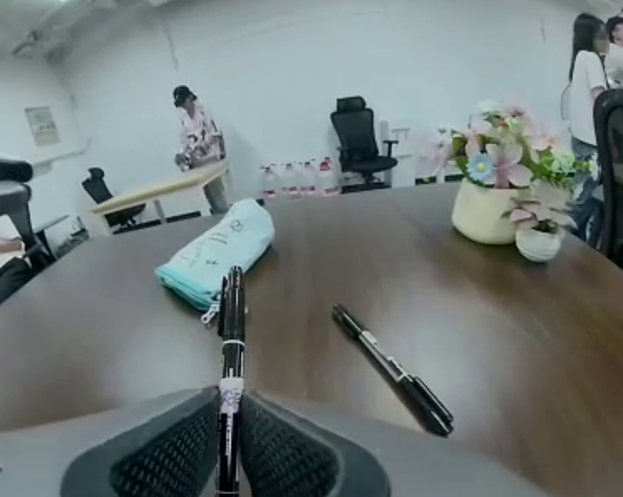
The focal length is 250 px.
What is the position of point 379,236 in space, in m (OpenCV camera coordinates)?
(0.107, -0.019, 0.413)

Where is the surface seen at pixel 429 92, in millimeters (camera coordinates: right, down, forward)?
(1540, -1892, 2945)

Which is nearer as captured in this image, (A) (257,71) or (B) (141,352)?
(B) (141,352)

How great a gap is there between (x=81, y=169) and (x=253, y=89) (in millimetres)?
2784

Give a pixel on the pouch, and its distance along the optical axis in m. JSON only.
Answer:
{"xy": [218, 253], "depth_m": 0.325}

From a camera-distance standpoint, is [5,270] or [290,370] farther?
[5,270]

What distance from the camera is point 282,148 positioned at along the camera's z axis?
312.7 cm

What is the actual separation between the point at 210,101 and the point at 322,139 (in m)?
1.49

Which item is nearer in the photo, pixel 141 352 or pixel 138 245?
pixel 141 352

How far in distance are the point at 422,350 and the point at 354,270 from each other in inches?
5.59

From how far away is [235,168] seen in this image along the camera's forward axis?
10.441ft

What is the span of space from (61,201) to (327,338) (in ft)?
13.04

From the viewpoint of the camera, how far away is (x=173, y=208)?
3.33 m

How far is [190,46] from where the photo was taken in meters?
2.47

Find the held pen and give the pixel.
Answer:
(228,397)

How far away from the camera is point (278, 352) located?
219 mm

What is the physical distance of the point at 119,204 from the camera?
4.908 feet

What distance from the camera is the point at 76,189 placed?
258.0 centimetres

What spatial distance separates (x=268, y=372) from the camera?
0.20 m
